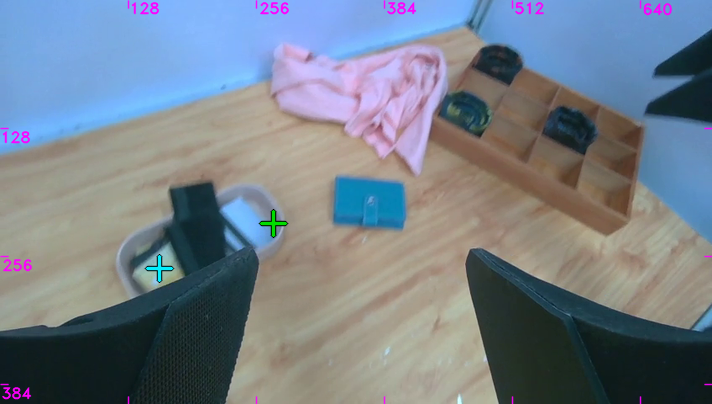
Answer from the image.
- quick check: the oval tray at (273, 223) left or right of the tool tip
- left
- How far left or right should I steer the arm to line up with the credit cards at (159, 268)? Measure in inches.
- 9.5 in to the left
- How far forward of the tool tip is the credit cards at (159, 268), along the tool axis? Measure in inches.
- 5.1 in
